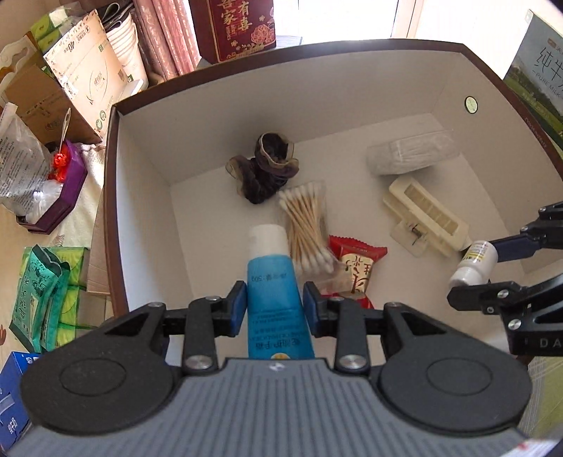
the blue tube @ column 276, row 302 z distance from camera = 13.0 cm.
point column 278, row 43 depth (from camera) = 39.2 cm.
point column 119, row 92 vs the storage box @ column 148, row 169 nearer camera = The storage box @ column 148, row 169.
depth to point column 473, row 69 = 17.5 cm.
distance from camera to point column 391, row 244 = 21.7 cm.
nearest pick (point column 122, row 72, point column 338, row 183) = Point column 338, row 183.
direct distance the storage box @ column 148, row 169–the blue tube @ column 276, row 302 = 16.0 cm.
